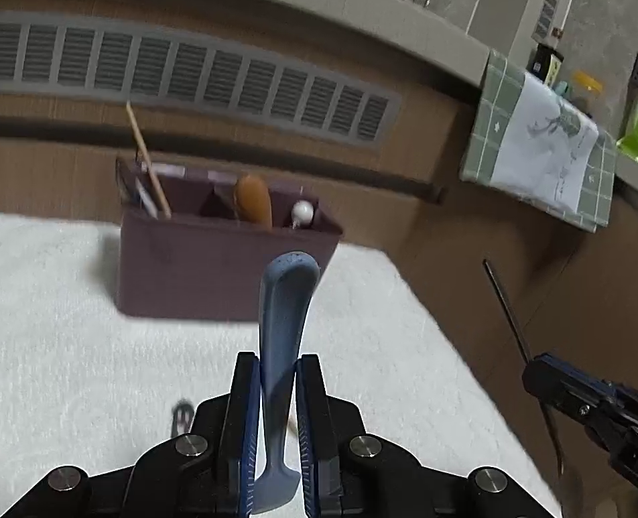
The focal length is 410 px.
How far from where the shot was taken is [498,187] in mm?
587

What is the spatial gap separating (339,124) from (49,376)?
0.40 meters

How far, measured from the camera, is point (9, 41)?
0.26m

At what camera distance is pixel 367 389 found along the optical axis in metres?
0.36

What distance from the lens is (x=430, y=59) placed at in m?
0.44

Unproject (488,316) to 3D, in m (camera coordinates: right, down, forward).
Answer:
(0.395, 0.132, 0.893)

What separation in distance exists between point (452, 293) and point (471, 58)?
1.483ft

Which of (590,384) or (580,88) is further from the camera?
(580,88)

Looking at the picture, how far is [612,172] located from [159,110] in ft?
2.73

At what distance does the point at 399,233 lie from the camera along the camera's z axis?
617mm

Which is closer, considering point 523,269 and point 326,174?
point 326,174

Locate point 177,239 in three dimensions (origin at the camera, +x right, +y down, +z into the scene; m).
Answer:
(-0.105, -0.015, 0.296)

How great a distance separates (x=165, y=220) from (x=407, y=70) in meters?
0.35

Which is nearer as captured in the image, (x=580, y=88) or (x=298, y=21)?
(x=298, y=21)

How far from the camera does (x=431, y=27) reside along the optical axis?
41.2 cm

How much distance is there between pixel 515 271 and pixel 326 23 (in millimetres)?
667

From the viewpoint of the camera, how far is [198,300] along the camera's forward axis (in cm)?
33.9

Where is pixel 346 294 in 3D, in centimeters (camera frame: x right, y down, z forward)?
(3.3, 4.1, 48.1)

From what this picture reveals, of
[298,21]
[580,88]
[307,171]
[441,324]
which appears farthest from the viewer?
[580,88]

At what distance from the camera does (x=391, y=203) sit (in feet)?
1.89

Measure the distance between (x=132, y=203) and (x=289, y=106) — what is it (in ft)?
0.74

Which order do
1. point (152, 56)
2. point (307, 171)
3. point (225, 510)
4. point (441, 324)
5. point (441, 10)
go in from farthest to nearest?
point (441, 10)
point (441, 324)
point (307, 171)
point (152, 56)
point (225, 510)

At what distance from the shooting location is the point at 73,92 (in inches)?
12.71
